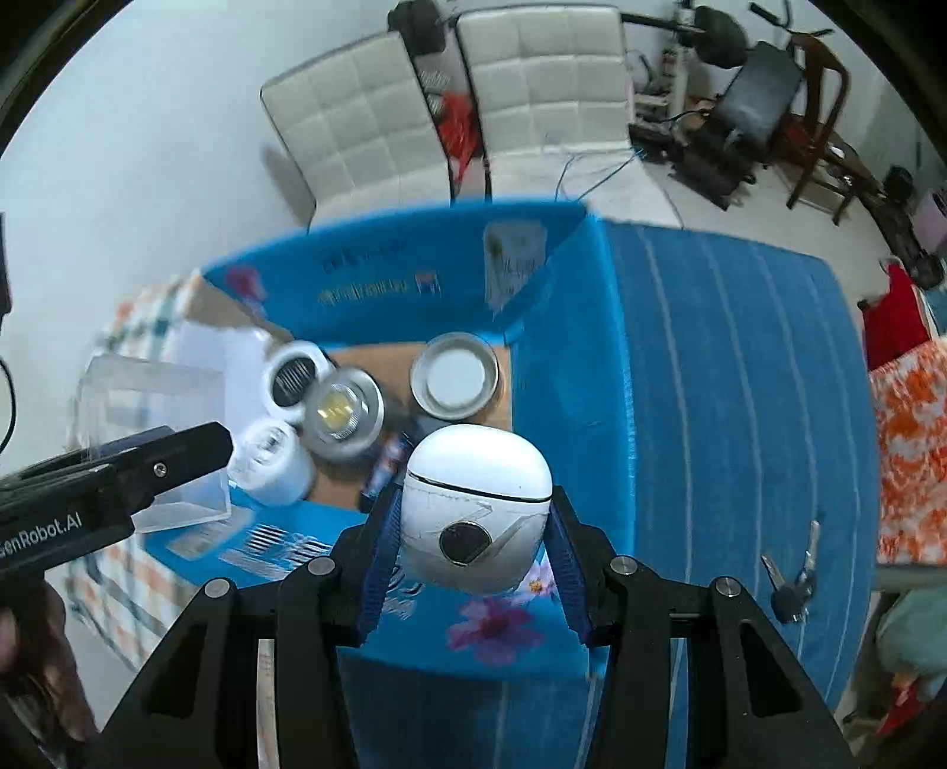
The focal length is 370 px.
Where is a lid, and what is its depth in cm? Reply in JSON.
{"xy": [454, 379], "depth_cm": 26.1}
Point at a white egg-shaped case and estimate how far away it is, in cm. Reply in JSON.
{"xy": [477, 503], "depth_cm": 10.0}
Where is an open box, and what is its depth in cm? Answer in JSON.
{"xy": [551, 367], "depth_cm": 22.5}
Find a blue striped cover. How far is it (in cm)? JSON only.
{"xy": [740, 367], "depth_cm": 24.7}
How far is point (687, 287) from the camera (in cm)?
27.6
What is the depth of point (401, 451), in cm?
23.7
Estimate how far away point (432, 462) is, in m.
0.104
